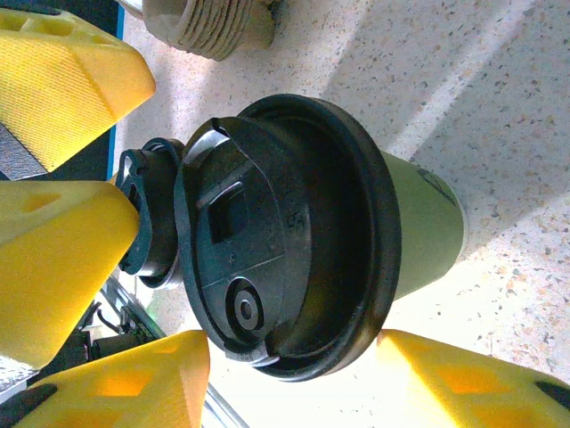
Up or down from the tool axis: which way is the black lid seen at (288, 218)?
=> up
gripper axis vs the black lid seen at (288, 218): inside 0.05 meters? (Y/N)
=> Y
